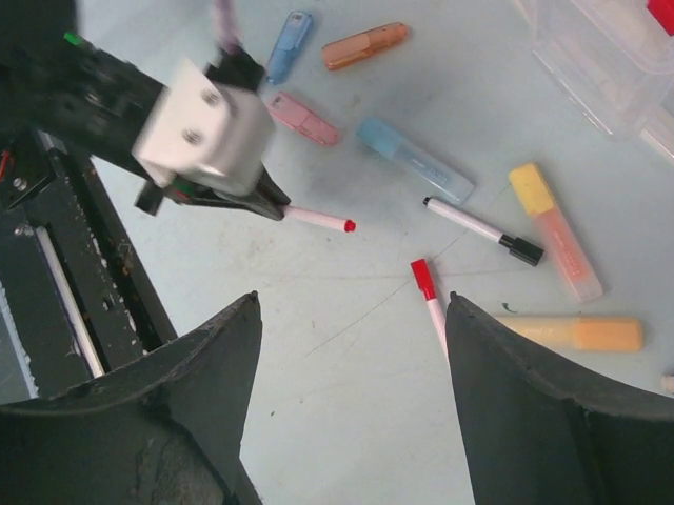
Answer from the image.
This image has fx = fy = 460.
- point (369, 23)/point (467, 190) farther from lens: point (369, 23)
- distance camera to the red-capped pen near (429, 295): 357 mm
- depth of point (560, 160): 364 mm
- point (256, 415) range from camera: 386 mm
